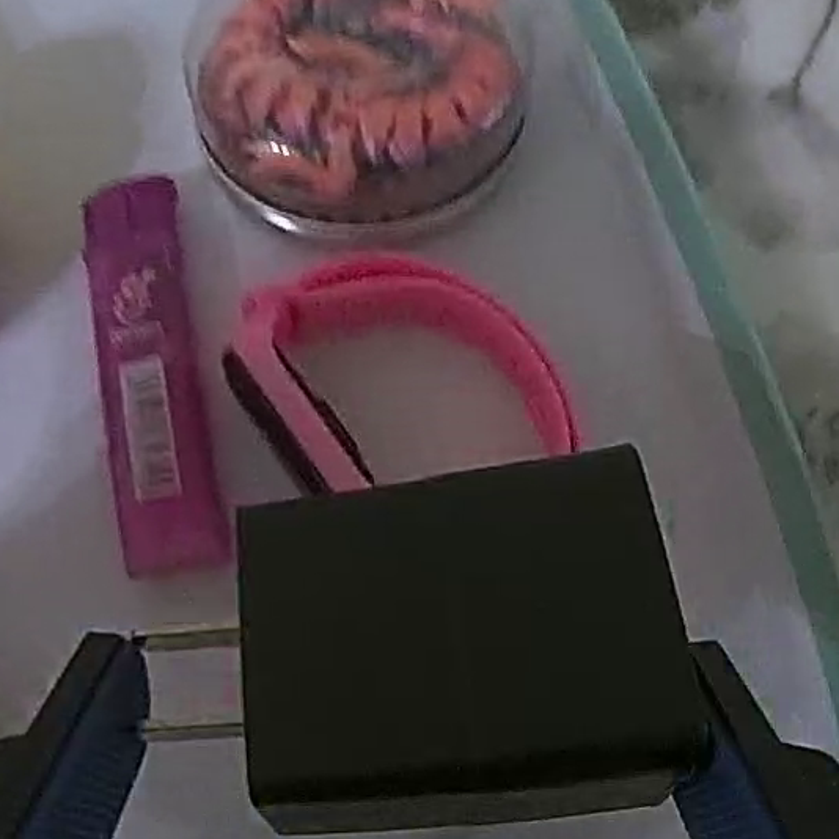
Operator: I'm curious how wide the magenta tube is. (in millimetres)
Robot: 20 mm or so.
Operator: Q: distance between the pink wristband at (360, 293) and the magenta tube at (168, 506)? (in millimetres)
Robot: Looks like 52 mm.
